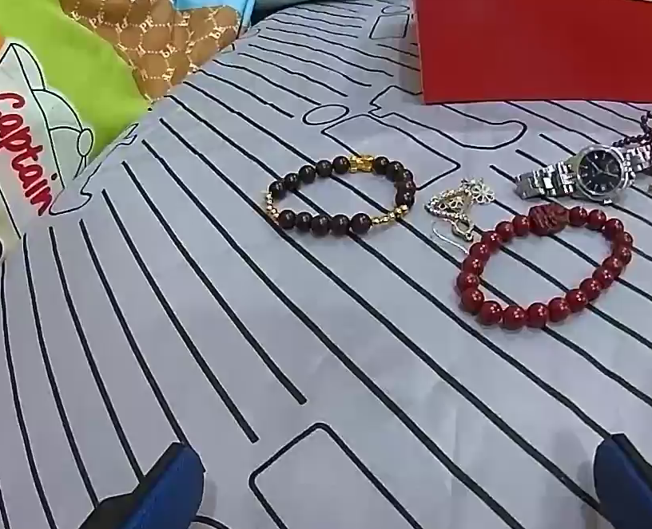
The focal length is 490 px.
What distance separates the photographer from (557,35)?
22.0cm

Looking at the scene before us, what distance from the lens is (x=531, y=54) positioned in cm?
23.2

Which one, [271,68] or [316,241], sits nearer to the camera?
[316,241]

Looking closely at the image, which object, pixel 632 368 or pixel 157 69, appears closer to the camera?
pixel 632 368

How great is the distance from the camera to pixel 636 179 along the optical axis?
19.1 cm

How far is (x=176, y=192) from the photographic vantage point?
24.5 cm

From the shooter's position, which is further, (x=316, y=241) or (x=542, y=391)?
(x=316, y=241)

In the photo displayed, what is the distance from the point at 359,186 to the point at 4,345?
0.181 metres

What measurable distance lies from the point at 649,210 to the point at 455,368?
0.383 ft

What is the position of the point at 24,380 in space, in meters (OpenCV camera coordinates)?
(-0.126, 0.044, 0.171)

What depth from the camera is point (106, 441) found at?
0.477ft

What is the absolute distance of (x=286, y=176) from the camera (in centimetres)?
22.3

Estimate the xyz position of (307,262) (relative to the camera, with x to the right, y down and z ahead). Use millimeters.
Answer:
(-7, -1, 189)

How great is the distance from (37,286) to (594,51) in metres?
0.314

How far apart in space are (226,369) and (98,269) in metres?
0.097

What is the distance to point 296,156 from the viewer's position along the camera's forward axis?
0.245 meters

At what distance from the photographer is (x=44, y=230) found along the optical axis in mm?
254

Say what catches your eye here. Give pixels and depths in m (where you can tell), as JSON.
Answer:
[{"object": "dark bead bracelet", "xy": [342, 197]}, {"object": "open red rectangular cardboard box", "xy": [594, 52], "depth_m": 0.222}, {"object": "red bead bracelet", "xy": [545, 264]}, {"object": "silver watch", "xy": [586, 173], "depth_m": 0.183}]
